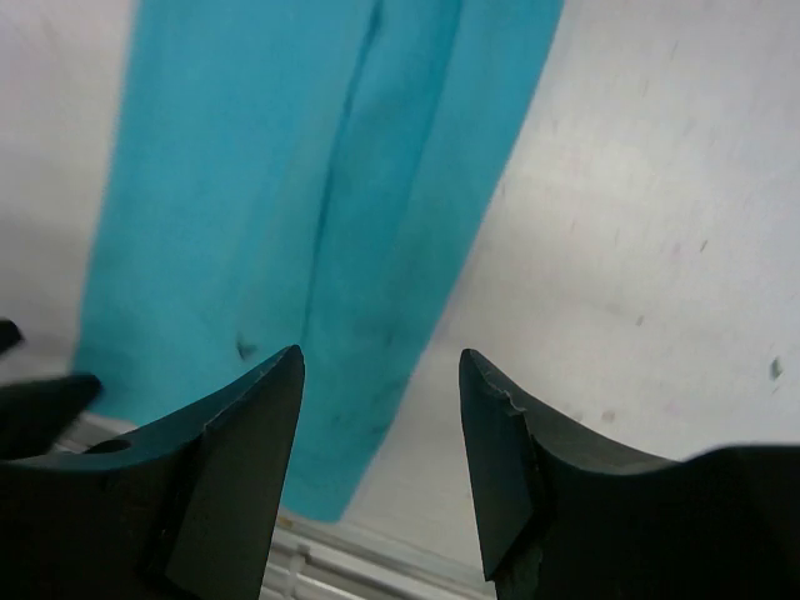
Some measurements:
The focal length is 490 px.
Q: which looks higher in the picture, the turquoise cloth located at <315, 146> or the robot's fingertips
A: The turquoise cloth located at <315, 146>
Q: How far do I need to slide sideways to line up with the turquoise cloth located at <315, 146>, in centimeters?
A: Left 3.3 centimeters
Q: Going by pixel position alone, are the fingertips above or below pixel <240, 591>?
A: Above
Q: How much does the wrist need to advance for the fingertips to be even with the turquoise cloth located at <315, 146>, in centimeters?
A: 11.6 centimeters
